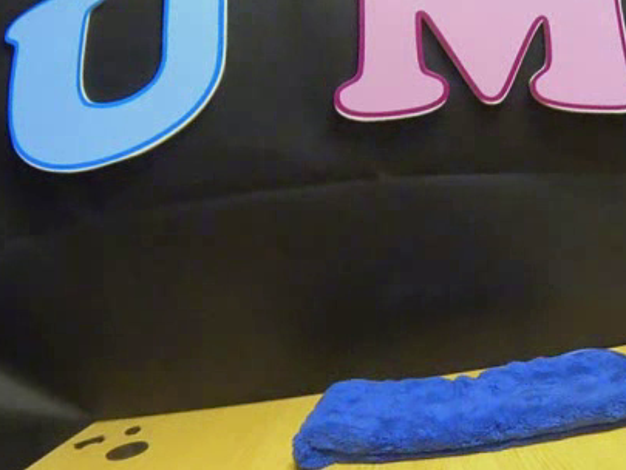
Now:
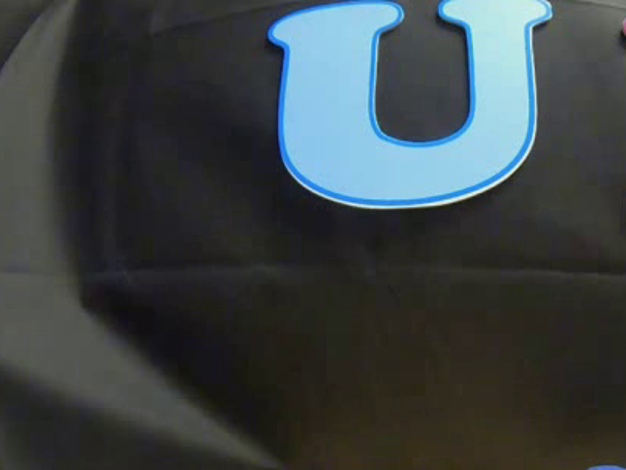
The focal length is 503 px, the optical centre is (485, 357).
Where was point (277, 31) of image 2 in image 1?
[11, 31]
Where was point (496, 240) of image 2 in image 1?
[198, 175]
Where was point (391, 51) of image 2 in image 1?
[101, 23]
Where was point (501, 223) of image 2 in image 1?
[202, 157]
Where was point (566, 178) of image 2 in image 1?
[264, 101]
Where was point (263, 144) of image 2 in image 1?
[1, 134]
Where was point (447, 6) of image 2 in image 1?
out of view
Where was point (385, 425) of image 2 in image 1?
[146, 367]
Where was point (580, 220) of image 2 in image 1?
[280, 138]
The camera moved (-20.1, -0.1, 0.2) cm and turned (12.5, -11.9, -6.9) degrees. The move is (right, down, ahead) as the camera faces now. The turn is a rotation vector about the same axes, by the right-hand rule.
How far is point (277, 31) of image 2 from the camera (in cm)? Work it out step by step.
In image 1: (11, 31)
Lens distortion: too large to triangulate
Depth by eye ≈ 45.0 cm
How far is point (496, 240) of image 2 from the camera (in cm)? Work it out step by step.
In image 1: (198, 175)
Lens distortion: too large to triangulate
Depth by eye ≈ 54.5 cm
